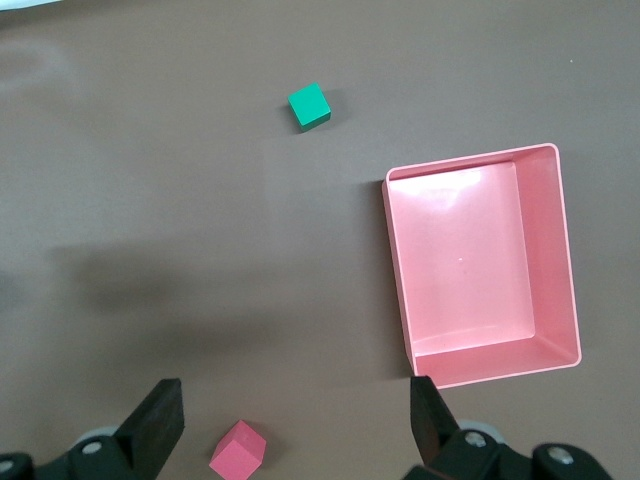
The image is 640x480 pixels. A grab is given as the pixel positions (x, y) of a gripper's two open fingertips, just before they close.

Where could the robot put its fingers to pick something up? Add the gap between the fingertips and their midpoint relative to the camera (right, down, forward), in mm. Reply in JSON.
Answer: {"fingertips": [[290, 120], [330, 99]], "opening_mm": 69, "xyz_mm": [-19, -204, 599]}

